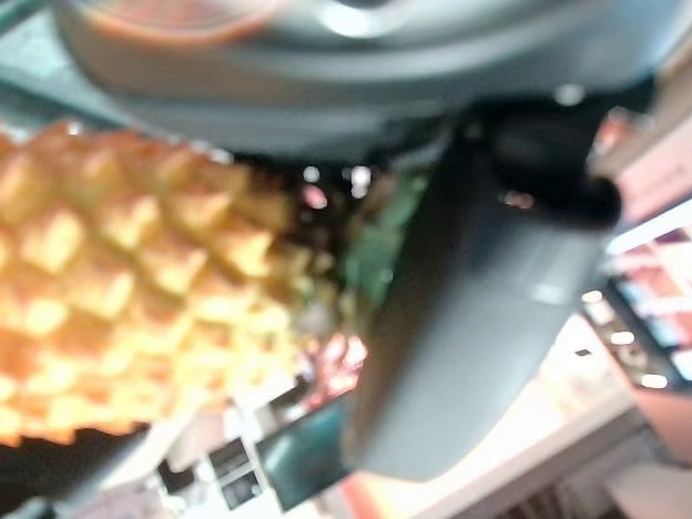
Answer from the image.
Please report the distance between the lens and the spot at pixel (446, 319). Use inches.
2.4
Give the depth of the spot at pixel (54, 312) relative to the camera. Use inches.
4.0
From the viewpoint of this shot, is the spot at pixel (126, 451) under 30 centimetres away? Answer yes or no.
Yes
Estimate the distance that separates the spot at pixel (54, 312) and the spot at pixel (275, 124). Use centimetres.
9.0
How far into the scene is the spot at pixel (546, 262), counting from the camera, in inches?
2.0
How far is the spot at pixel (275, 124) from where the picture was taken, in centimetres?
6.3
